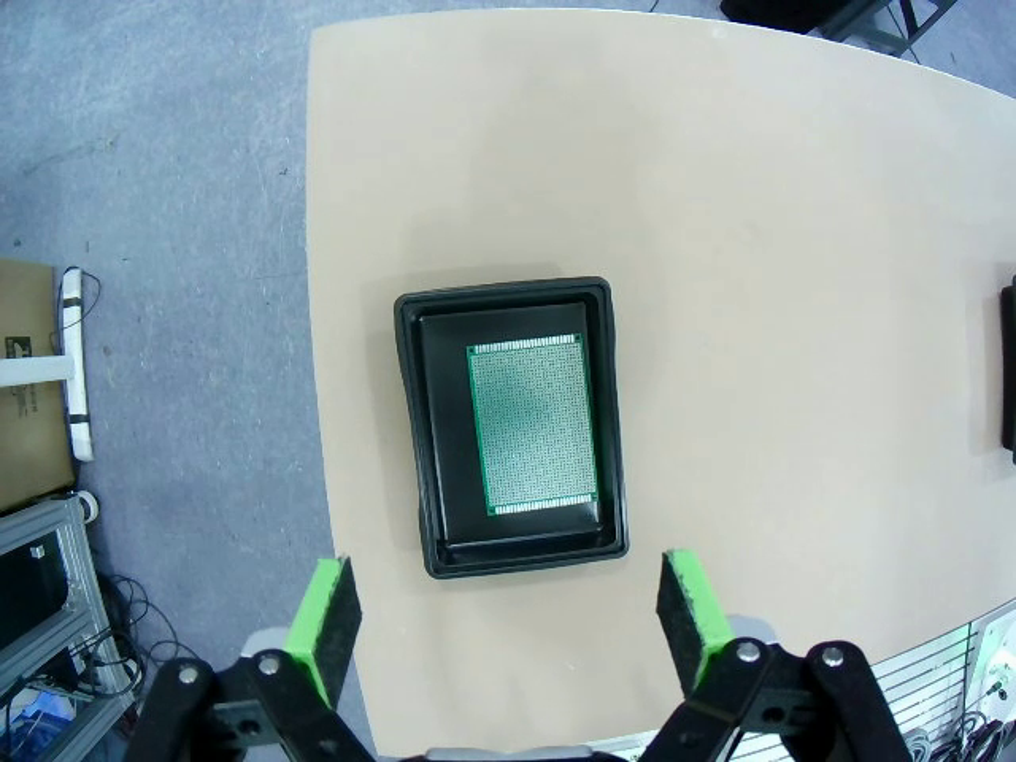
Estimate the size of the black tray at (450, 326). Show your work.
True size: about 18.9 cm
Edge pixels: (500, 285), (530, 567)
Size in the image = sqrt((530 - 500)^2 + (567 - 285)^2) = 284 px
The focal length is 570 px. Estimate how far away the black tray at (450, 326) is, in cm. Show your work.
Distance from the camera = focal length * true size / size in the image = 570 * 18.9 / 284 = 37.9 cm
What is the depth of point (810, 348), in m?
0.41
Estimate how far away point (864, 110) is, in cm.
40.0
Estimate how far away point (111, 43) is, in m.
1.11
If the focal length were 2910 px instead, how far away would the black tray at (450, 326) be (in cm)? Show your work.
Distance from the camera = focal length * true size / size in the image = 2910 * 18.9 / 284 = 193.7 cm
